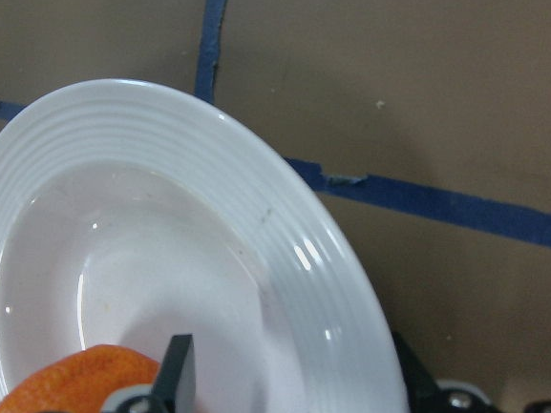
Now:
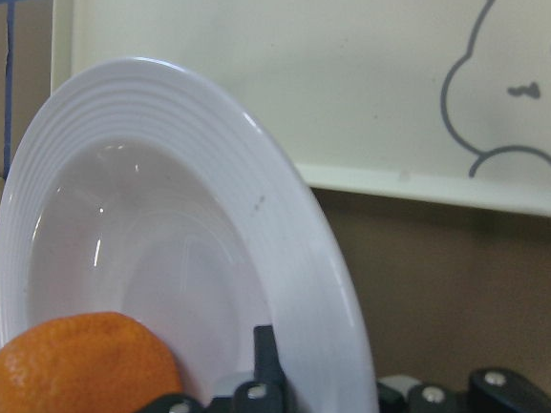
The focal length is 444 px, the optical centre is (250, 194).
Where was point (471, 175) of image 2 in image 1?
out of view
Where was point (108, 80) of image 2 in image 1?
moved
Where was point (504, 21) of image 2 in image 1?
out of view
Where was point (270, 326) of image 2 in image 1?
moved
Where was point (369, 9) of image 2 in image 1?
out of view
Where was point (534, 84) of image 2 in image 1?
out of view
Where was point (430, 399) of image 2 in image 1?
on the gripper
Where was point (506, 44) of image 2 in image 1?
out of view
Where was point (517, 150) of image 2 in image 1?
out of view
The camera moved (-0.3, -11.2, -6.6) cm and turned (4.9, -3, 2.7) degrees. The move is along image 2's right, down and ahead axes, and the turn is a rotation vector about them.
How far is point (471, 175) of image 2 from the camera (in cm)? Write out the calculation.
Same point in image 1: out of view, so can't triangulate
Depth ≈ 17.8 cm
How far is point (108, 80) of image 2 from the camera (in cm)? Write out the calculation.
Same point in image 1: it moved, so can't triangulate
Depth ≈ 16.1 cm
